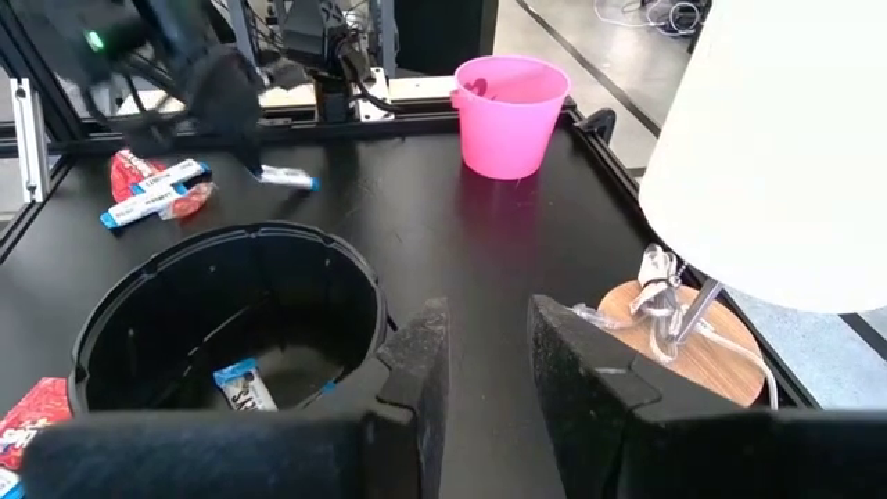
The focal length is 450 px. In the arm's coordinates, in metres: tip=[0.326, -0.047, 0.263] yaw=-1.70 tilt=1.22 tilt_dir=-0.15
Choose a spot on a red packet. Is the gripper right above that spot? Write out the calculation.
Red packet: at (42, 409)
Spot straight below the gripper: below the image
Gap right in the image ≈ -0.317 m
Gap up in the image ≈ 0.112 m
Image right, in the arm's axes = (cos(yaw), sin(yaw)) = (cos(-1.70), sin(-1.70)) = (-0.129, -0.992)
Image up, in the arm's axes = (-sin(yaw), cos(yaw)) = (0.992, -0.129)
Move = gap right * image right + gap up * image up = -0.317 * (-0.129, -0.992) + 0.112 * (0.992, -0.129) = (0.152, 0.300) m
Goal = tip + move = (0.326, -0.047) + (0.152, 0.300) = (0.478, 0.253) m
Distance to move = sqrt(0.152^2 + 0.300^2) = 0.336 m
Lined up (within 0.02 m)? 0.336 >= 0.02, so no
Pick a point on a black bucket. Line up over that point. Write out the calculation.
Black bucket: at (259, 291)
Spot straight below the gripper: below the image
Gap right in the image ≈ -0.149 m
Gap up in the image ≈ 0.178 m
Image right, in the arm's axes = (cos(yaw), sin(yaw)) = (cos(-1.70), sin(-1.70)) = (-0.129, -0.992)
Image up, in the arm's axes = (-sin(yaw), cos(yaw)) = (0.992, -0.129)
Move = gap right * image right + gap up * image up = -0.149 * (-0.129, -0.992) + 0.178 * (0.992, -0.129) = (0.196, 0.125) m
Goal = tip + move = (0.326, -0.047) + (0.196, 0.125) = (0.522, 0.078) m
Distance to move = sqrt(0.196^2 + 0.125^2) = 0.232 m
Lined up already (within 0.02 m)? 0.232 >= 0.02, so no
